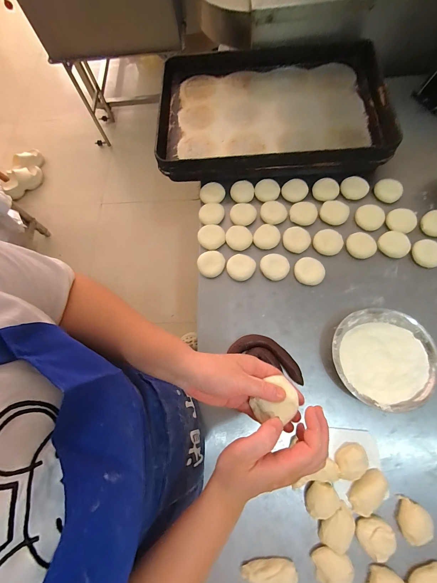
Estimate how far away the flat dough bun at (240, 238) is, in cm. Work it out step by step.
Opposite edges: (225, 238), (252, 238)
Real size ≈ 6.9 cm
Size in pixels = 252 − 225 = 27 px
Focal length ≈ 260 px
Distance from the camera = focal length × real size / size in pixels = 260 × 6.9 / 27 = 66.4 cm
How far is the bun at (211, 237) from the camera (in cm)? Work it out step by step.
Opposite edges: (197, 237), (225, 237)
Real size ≈ 7.1 cm
Size in pixels = 225 − 197 = 28 px
Distance from the camera = focal length × real size / size in pixels = 260 × 7.1 / 28 = 65.9 cm
